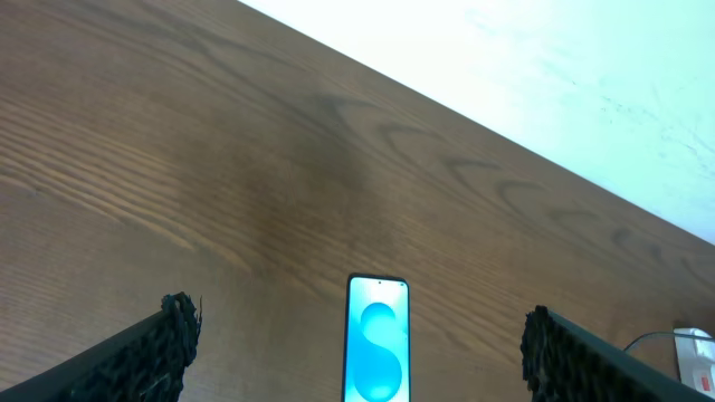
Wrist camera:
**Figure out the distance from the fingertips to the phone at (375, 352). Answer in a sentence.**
Measured from the fingertips, the phone at (375, 352) is 326 millimeters away.

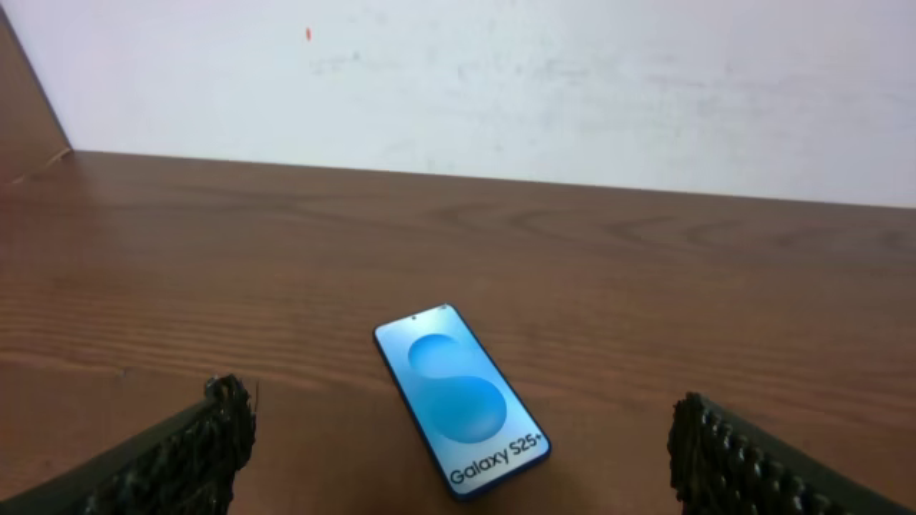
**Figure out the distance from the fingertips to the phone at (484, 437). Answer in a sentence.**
Measured from the fingertips, the phone at (484, 437) is 235 millimeters away.

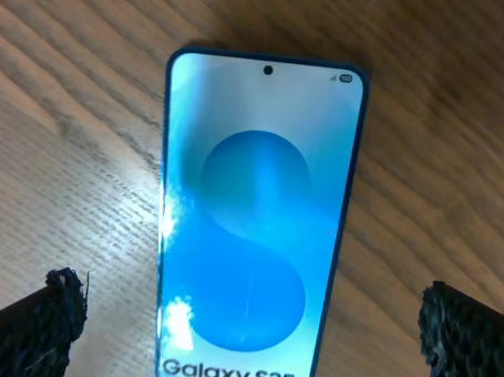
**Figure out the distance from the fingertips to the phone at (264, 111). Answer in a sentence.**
Measured from the fingertips, the phone at (264, 111) is 72 millimeters away.

